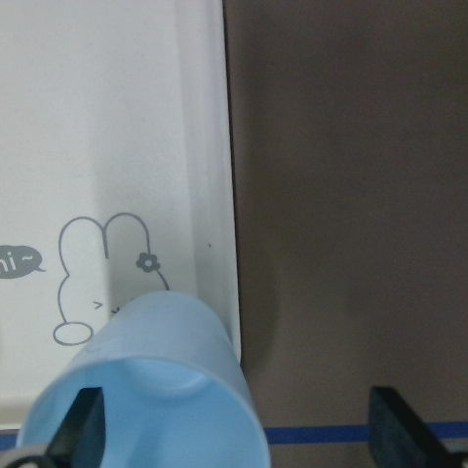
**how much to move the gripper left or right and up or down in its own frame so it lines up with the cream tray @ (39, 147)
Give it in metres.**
You'd move 0.086 metres to the left and 0.091 metres up.

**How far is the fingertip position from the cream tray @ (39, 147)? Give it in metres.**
About 0.134 metres straight-line.

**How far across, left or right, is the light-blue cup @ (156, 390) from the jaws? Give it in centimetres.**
3.7 centimetres to the left or so.

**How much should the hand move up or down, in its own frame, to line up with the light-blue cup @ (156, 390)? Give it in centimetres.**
Move the gripper 2.3 centimetres down.

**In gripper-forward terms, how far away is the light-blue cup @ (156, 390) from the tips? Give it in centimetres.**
Around 5.3 centimetres forward.

